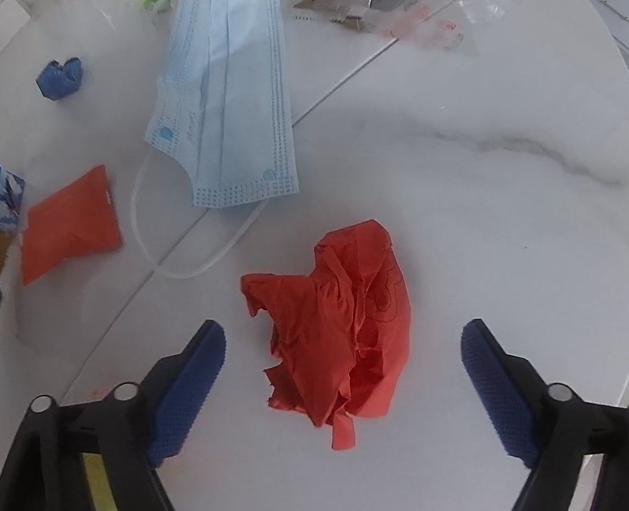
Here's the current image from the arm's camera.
> Report the depth value at the spot at pixel [195, 490]. Measure in centimetres. Format: JSON
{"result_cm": 12.8}
> From the camera, how far is the white marble table located at [506, 215]? Measure in centimetres. Format: JSON
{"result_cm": 12.9}
> camera to the spot at pixel [494, 146] distance pls
Measure in centimetres. Format: JSON
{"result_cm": 13.6}
> Estimate depth: the blue face mask. Measure in centimetres. Format: JSON
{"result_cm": 16.6}
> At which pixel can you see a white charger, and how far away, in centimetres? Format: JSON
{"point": null, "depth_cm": null}
